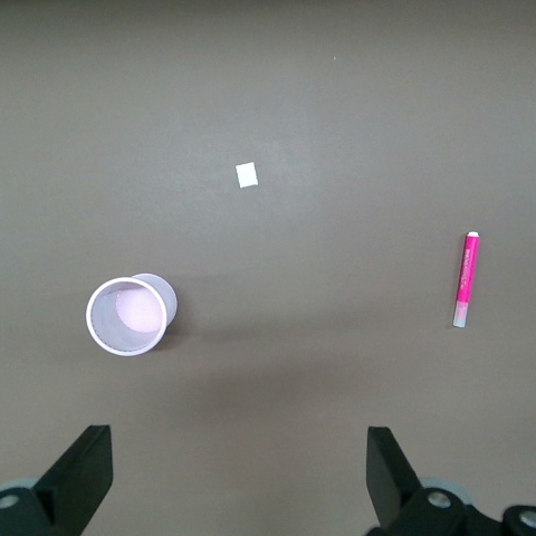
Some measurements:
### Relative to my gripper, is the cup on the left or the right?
left

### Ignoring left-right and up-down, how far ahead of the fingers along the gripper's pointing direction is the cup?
about 40.2 centimeters

